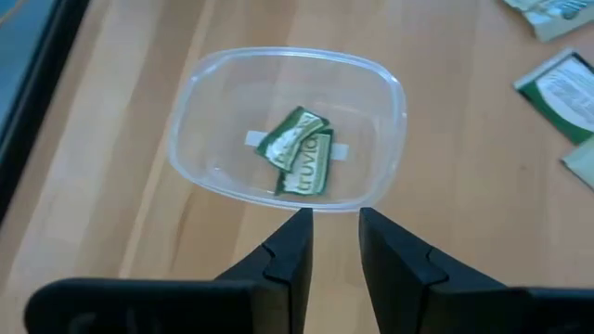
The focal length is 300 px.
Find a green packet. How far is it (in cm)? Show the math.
Position in the image: (277, 147)
Endpoints: (271, 162), (311, 112)
Apparent size = sqrt((311 - 271)**2 + (162 - 112)**2) = 64 px
Real size ~ 4.6 cm
Distance from the camera = focal length * real size / apparent size = 300 * 4.6 / 64 = 21.6 cm
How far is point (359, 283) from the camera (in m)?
0.191
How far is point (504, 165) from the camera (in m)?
0.187
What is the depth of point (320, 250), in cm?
20.2
